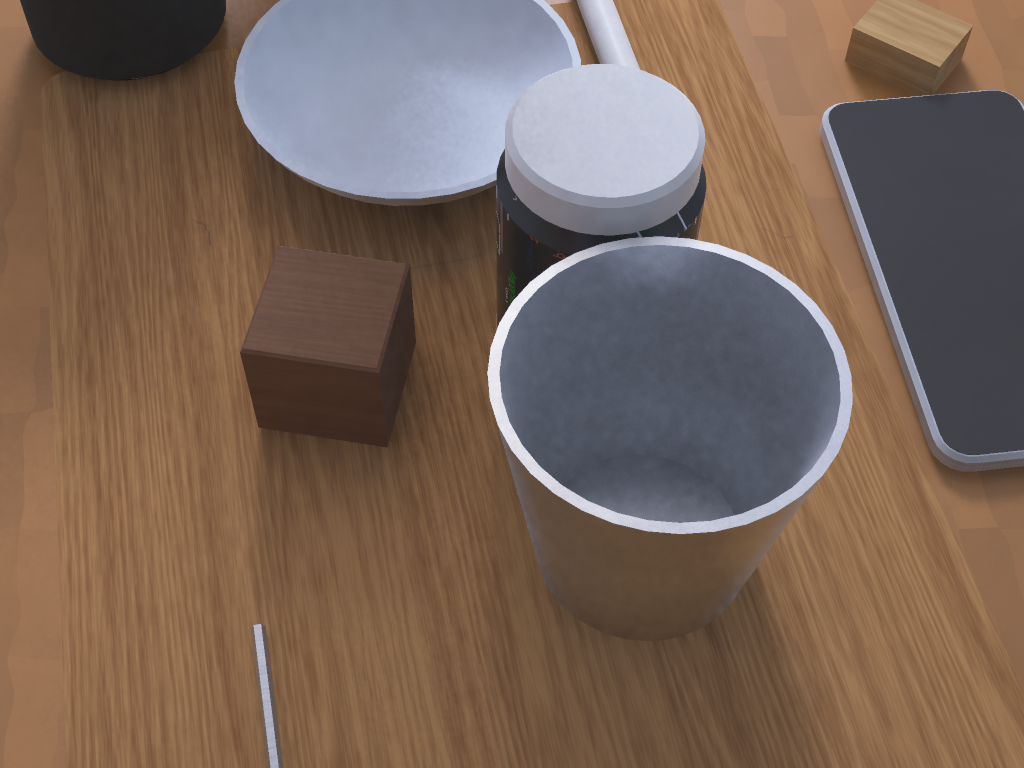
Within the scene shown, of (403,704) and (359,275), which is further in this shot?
(359,275)

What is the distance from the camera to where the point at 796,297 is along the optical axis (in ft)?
1.252

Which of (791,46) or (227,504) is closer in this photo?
(227,504)

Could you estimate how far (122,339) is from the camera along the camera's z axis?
1.579 ft

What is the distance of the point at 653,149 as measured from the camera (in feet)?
1.300

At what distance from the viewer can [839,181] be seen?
52.0 centimetres

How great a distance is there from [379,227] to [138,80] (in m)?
0.120

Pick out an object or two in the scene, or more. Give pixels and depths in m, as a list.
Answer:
- phone [944, 257]: 0.494 m
- cube [330, 345]: 0.428 m

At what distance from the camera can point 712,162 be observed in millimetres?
530

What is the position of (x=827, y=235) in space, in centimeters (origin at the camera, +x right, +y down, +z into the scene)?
(11.1, -5.2, 51.0)

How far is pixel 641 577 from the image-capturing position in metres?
0.371

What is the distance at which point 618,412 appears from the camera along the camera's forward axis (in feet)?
1.434

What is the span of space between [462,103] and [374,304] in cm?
13.3

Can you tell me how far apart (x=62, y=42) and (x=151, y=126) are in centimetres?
4.4

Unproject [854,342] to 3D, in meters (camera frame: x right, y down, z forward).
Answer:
(0.114, -0.014, 0.483)

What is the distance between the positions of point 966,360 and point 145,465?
0.865ft

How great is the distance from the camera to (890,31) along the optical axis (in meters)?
0.547

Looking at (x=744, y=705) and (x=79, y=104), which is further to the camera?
(x=79, y=104)
